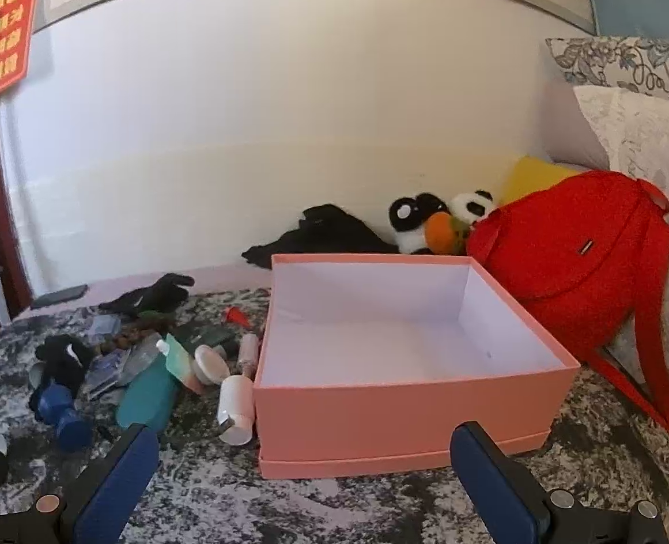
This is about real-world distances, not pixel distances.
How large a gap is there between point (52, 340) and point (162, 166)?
59.4 cm

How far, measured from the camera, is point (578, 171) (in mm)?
796

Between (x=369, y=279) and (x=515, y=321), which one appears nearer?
(x=515, y=321)

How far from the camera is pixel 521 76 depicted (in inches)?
34.33

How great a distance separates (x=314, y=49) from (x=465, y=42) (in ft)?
1.439

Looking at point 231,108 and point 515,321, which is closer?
point 515,321

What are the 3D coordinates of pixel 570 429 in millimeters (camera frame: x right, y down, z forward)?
(351, 209, 393)

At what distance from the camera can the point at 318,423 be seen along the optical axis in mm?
303

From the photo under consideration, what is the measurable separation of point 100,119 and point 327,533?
42.04 inches

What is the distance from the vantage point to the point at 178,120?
0.816m

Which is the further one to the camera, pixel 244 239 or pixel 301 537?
pixel 244 239

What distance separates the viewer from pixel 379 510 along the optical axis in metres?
0.294

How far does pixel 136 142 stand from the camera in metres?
0.814

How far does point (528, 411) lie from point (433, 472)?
12.9 cm

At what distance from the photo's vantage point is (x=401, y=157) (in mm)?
936

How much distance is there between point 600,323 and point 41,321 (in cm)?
118.4

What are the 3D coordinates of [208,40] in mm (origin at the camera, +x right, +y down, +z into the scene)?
(-307, -626, 746)

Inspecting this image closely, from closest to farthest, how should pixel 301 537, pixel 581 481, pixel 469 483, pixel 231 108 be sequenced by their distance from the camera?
1. pixel 469 483
2. pixel 301 537
3. pixel 581 481
4. pixel 231 108

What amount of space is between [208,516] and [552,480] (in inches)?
15.77

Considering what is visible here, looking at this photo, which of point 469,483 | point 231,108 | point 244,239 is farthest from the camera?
point 244,239

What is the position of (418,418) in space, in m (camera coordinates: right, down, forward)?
(0.083, 0.137, 0.310)

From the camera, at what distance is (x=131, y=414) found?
1.175 feet

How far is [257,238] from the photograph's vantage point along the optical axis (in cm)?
96.5
